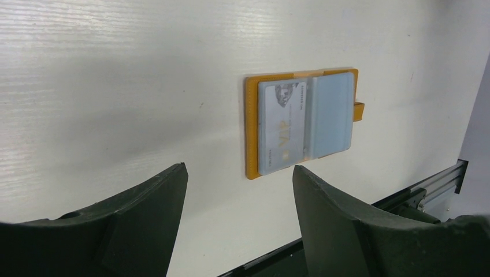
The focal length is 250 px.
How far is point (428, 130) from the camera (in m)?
0.471
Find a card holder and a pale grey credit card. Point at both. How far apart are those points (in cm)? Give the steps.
Card holder: pixel (301, 109), depth ≈ 26.2 cm
Pale grey credit card: pixel (281, 93), depth ≈ 24.1 cm
Offset in the image plane ≈ 2.7 cm
Depth offset = 26.2 − 24.1 = 2.1 cm
Total distance = √(offset in the image plane² + depth offset²) = √(2.7² + 2.1²) = 3.4 cm
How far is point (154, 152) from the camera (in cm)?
20.2
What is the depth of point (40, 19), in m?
0.145
